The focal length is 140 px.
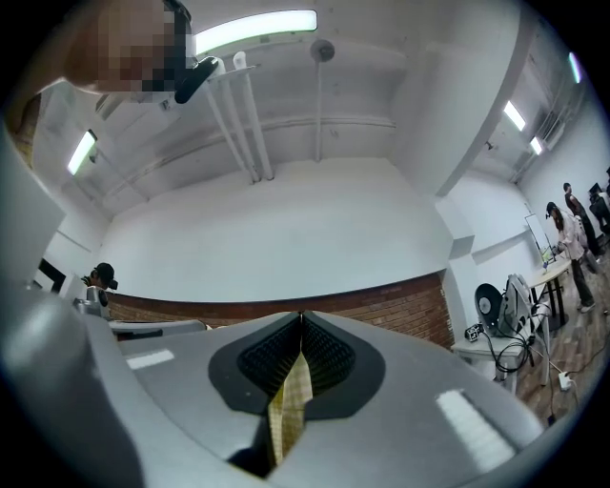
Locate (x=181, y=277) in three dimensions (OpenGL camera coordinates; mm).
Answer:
(-1227, -364, -1160)

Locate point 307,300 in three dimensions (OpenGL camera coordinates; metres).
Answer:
(0.024, -0.500, -1.161)

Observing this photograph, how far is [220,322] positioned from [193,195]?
1.67 metres

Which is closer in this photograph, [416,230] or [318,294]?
[318,294]

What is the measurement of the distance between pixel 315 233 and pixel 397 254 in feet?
2.52

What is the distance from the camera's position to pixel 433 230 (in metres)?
1.17

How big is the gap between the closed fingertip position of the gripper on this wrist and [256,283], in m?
1.12

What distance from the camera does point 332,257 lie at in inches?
46.47

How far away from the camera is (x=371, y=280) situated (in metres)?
1.08

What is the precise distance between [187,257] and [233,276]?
63.2 centimetres

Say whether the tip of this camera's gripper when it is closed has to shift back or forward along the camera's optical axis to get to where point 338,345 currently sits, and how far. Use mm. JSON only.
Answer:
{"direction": "back", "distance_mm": 35}

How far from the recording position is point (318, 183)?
1571mm

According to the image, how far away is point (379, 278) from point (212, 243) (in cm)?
158.5

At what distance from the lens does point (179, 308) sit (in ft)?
3.78

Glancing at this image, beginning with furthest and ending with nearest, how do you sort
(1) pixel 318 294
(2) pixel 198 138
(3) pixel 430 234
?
(2) pixel 198 138 → (3) pixel 430 234 → (1) pixel 318 294

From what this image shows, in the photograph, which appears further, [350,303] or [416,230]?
[416,230]

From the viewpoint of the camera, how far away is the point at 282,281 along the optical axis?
3.662 ft

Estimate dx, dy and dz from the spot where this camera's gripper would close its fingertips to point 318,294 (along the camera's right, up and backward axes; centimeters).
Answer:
(11.6, -35.7, -95.3)

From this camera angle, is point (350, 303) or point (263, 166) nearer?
point (350, 303)

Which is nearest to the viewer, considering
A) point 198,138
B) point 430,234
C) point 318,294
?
point 318,294

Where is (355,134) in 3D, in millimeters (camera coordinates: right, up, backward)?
(646, 1339, -1511)

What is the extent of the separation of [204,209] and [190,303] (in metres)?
1.08

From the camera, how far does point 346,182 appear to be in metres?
1.56

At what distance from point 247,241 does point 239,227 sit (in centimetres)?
19.9

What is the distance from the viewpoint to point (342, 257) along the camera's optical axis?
46.28 inches

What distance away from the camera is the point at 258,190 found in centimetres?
158.1

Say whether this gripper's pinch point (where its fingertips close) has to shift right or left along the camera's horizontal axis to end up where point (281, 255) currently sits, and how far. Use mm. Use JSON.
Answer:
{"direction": "left", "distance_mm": 188}
